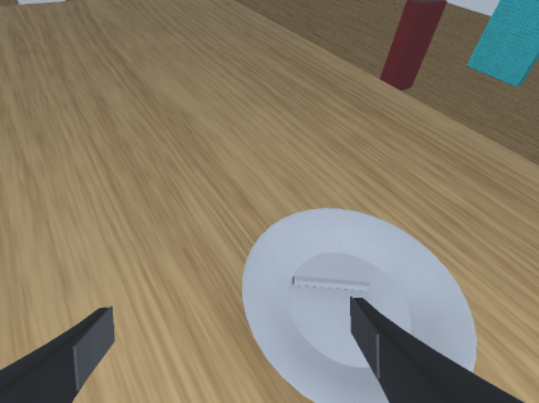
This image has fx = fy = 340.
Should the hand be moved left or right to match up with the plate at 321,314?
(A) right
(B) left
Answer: (A)
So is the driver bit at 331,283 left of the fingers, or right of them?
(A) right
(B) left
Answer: (A)
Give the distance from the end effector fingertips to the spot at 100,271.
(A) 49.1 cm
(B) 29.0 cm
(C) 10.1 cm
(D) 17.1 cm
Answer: (D)
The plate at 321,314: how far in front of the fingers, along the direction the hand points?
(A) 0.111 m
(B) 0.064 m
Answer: (A)
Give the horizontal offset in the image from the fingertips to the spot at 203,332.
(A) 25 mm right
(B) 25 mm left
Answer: (B)
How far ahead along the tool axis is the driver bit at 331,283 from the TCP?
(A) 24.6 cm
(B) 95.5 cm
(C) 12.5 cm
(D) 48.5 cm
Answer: (C)
